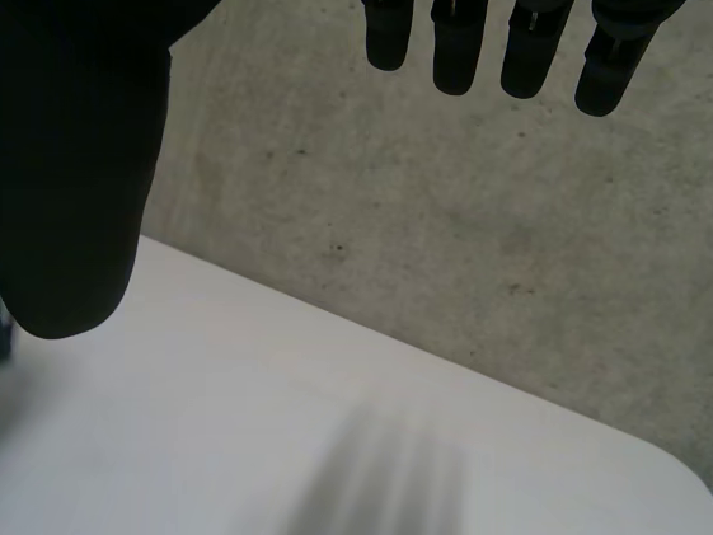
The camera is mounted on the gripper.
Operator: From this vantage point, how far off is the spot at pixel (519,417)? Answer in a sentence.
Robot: The spot at pixel (519,417) lies at roughly 521 mm from the camera.
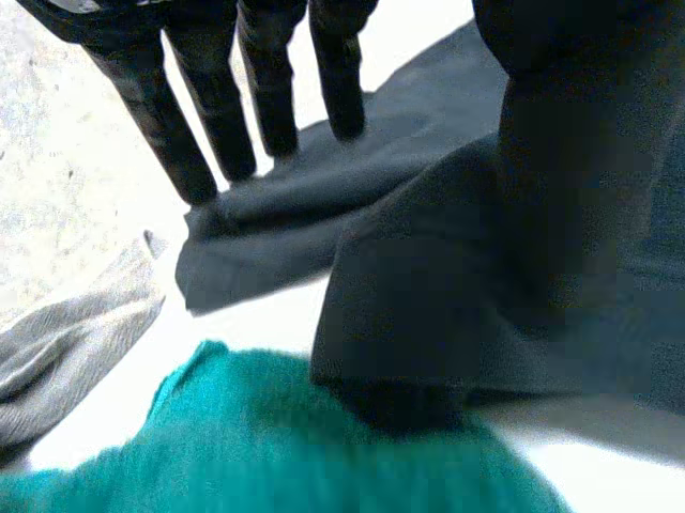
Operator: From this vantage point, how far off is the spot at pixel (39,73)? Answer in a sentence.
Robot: The spot at pixel (39,73) lies at roughly 466 mm from the camera.
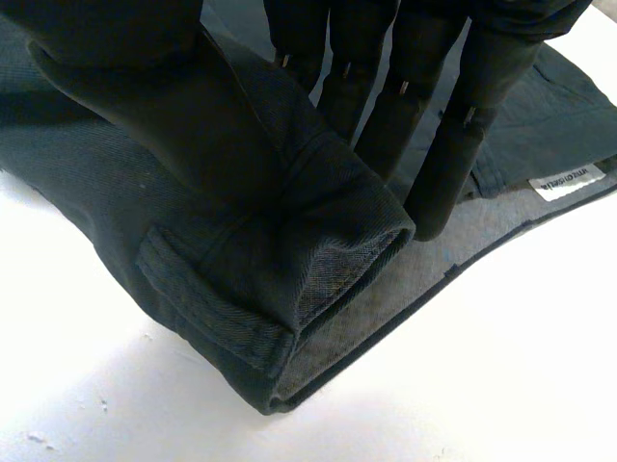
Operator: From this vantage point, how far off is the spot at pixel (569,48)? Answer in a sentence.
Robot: The spot at pixel (569,48) lies at roughly 458 mm from the camera.
